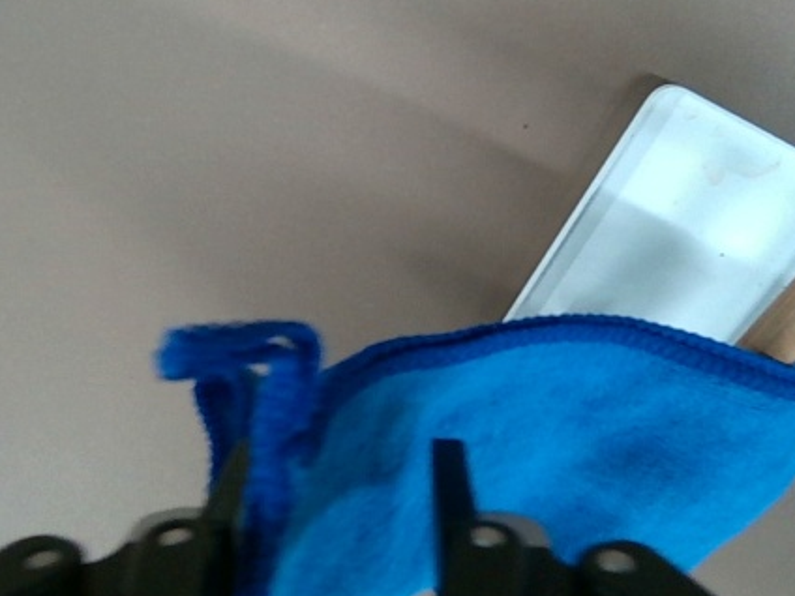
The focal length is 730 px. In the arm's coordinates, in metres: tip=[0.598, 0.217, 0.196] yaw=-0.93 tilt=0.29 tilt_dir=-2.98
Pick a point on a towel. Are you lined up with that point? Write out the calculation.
Towel: at (606, 428)
Where the gripper would land: (348, 509)
Offset right in the image ~ 0.063 m
Offset up in the image ~ -0.002 m
Image right, in the arm's axes = (cos(yaw), sin(yaw)) = (cos(-0.93), sin(-0.93)) = (0.598, -0.802)
Image up, in the arm's axes = (-sin(yaw), cos(yaw)) = (0.802, 0.598)
Move = offset right * image right + offset up * image up = 0.063 * (0.598, -0.802) + (-0.002) * (0.802, 0.598) = (0.036, -0.052) m
New position = tip + move = (0.598, 0.217) + (0.036, -0.052) = (0.634, 0.165) m
Distance to move = sqrt(0.036**2 + (-0.052)**2) = 0.063 m
Lined up (within 0.02 m)? 0.063 >= 0.02, so no
